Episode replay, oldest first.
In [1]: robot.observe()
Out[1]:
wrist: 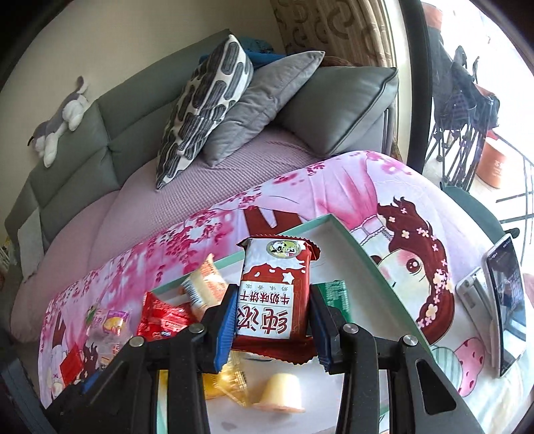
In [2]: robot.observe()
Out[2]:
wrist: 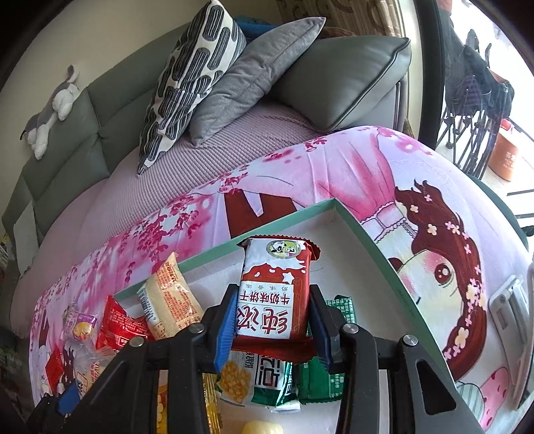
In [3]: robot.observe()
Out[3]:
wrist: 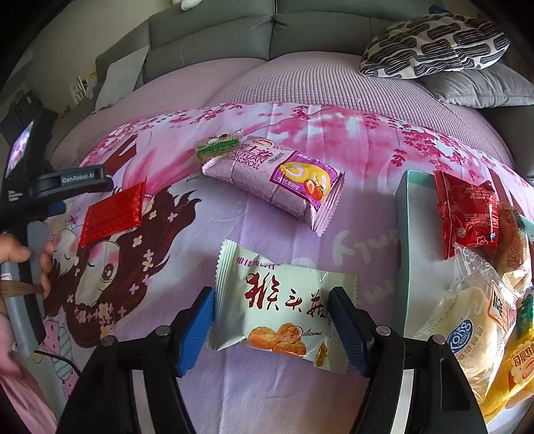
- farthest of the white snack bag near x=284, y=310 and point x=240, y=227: point x=240, y=227
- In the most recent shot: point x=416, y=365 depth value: 5.6 cm
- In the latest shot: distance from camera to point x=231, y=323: 10.6 cm
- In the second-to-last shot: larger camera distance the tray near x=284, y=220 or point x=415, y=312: the tray near x=284, y=220
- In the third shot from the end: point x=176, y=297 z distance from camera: 26.4 cm
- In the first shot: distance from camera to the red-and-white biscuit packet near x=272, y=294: 10.5 cm
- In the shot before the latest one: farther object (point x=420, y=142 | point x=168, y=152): point x=168, y=152
